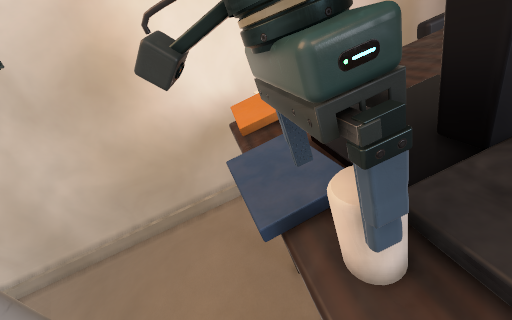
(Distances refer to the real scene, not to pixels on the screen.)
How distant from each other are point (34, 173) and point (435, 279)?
1752 mm

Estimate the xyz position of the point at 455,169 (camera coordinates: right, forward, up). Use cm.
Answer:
(20.7, 23.4, -1.0)

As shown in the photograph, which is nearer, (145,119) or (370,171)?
(370,171)

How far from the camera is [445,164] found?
0.831 feet

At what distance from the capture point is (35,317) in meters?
0.418

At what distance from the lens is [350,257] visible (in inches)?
7.71

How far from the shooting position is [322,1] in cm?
10.2

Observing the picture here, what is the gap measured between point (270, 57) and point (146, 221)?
170.9 cm

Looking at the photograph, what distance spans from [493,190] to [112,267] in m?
1.817

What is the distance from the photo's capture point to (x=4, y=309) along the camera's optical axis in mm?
378

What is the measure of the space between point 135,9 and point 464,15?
4.189 feet

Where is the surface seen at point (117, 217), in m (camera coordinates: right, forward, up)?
(-0.924, 1.500, -0.384)

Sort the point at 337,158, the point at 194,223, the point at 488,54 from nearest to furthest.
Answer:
the point at 488,54 → the point at 337,158 → the point at 194,223

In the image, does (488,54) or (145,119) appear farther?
(145,119)

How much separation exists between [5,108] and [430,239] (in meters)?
1.677

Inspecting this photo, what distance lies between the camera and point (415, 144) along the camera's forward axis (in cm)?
29.7

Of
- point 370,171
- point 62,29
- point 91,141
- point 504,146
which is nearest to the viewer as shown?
point 370,171

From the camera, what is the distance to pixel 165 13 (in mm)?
1093

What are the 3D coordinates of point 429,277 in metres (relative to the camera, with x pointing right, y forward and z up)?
(0.146, 0.189, -0.099)

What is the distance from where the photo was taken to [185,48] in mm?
132

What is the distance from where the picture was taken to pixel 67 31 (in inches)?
40.63

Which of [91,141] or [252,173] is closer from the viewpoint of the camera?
[252,173]

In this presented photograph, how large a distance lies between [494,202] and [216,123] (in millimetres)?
1307
